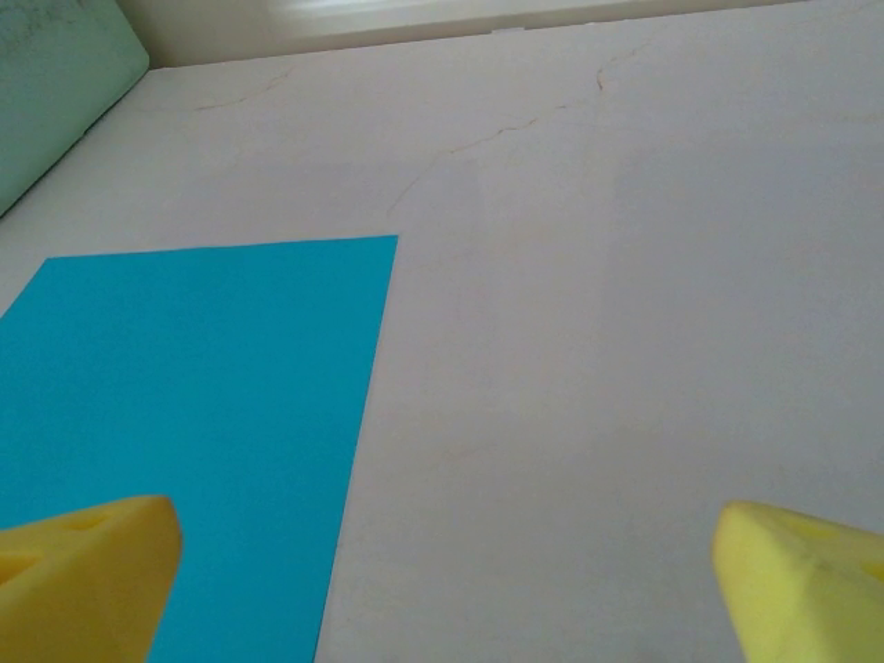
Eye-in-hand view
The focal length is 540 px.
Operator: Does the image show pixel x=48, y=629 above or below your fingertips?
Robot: below
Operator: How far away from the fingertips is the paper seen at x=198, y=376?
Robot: 6.3 inches
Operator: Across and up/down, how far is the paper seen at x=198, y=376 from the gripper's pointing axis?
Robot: left: 3.9 inches and down: 1.7 inches
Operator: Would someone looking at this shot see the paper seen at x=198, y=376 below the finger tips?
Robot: no
